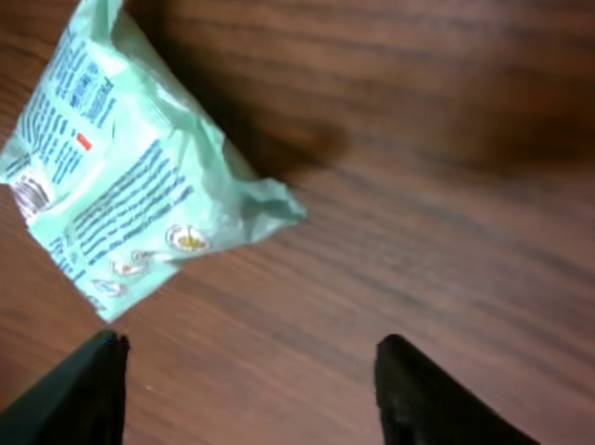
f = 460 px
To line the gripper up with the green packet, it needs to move 3.3 centimetres to the left.
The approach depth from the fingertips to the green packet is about 4.1 centimetres.
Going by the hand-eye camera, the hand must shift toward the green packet up.
